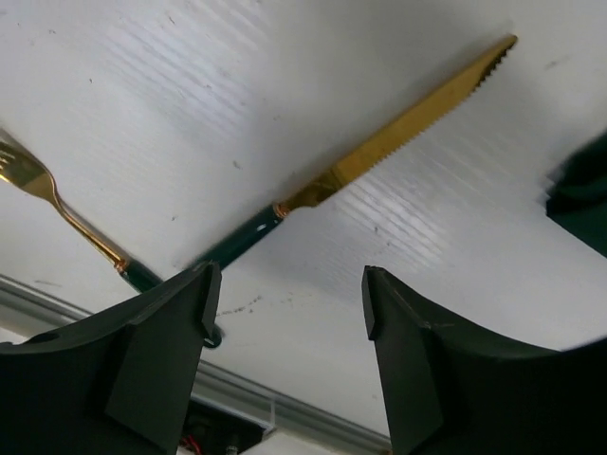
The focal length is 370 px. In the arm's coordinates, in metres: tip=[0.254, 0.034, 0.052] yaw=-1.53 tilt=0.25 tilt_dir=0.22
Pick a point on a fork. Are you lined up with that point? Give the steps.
Fork: at (22, 170)
Where the gripper would land: (295, 214)
Gap right in the image ≈ -0.133 m
Gap up in the image ≈ 0.019 m
Image right, in the arm's axes = (cos(yaw), sin(yaw)) = (cos(-1.53), sin(-1.53)) = (0.041, -0.999)
Image up, in the arm's axes = (-sin(yaw), cos(yaw)) = (0.999, 0.041)
Move = gap right × image right + gap up × image up = -0.133 × (0.041, -0.999) + 0.019 × (0.999, 0.041) = (0.014, 0.134) m
Goal = tip + move = (0.254, 0.034) + (0.014, 0.134) = (0.268, 0.168) m
Length of the move = √(0.014² + 0.134²) = 0.135 m
Lined up (within 0.02 m)? 0.135 ≥ 0.02, so no
